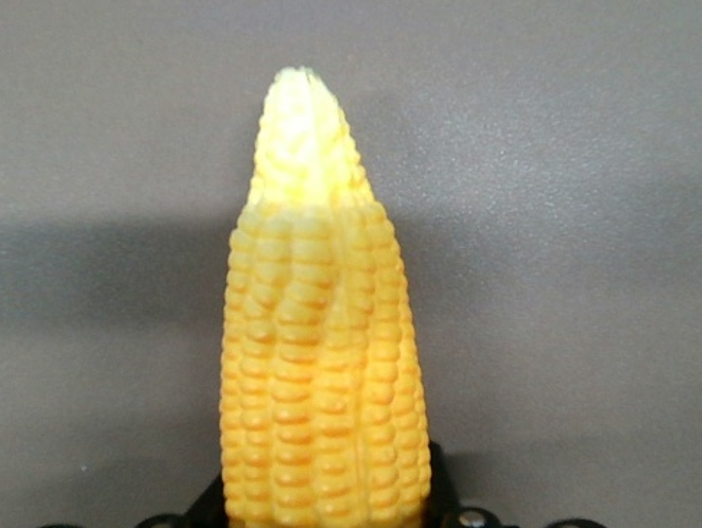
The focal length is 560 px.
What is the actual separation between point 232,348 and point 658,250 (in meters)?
0.115

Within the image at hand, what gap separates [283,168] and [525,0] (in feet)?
0.272

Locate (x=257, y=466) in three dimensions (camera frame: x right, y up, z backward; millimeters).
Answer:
(-19, -41, -112)

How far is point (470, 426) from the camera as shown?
152 mm

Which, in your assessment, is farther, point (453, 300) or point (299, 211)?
point (453, 300)

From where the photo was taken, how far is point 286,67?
14.6 cm

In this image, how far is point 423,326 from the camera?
0.493 feet

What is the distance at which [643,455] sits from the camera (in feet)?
0.500

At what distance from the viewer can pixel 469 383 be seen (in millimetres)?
151

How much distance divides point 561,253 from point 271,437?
0.090 metres

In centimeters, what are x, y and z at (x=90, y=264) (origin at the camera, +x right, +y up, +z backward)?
(-6.9, 0.0, -15.0)

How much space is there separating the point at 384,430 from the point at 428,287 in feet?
0.155

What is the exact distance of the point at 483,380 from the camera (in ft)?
0.496

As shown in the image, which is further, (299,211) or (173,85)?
(173,85)

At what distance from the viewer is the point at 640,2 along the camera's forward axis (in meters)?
0.144

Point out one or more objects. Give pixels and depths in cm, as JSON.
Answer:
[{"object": "corn", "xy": [322, 381], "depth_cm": 11.2}]

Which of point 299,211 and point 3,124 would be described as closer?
point 299,211

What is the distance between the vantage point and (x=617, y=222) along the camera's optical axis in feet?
0.485
